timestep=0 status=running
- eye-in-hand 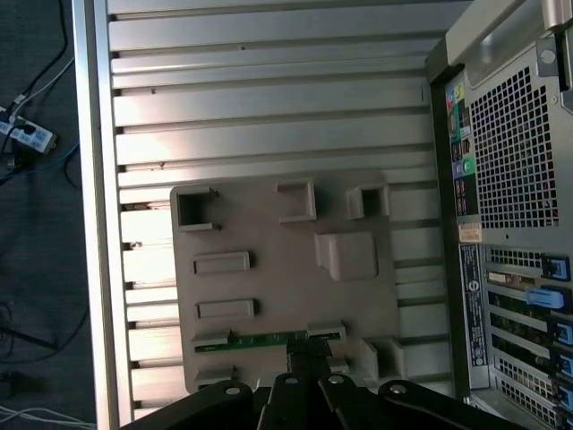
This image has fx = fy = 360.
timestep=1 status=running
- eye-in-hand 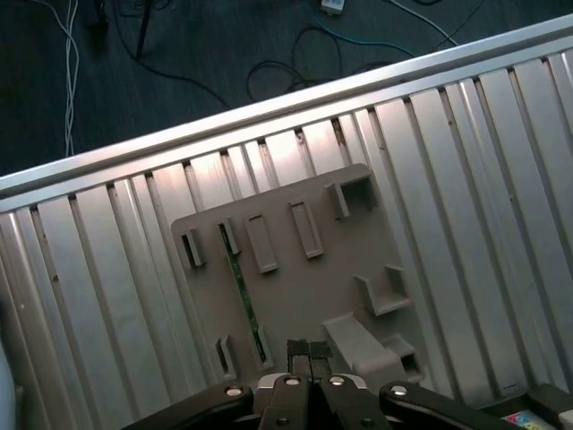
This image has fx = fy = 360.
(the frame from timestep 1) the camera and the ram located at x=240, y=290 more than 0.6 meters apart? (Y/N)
N
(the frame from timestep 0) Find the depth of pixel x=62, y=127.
1.186 meters
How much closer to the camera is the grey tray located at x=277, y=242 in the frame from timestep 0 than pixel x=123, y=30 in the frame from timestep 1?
0.836 meters
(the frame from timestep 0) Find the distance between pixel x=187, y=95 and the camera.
0.365 meters
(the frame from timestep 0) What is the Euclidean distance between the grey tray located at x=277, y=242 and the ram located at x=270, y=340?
0.094 meters
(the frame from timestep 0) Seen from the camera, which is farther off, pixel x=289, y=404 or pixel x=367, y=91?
Pixel x=367, y=91
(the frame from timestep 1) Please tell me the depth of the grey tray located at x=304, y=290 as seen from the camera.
0.353 meters
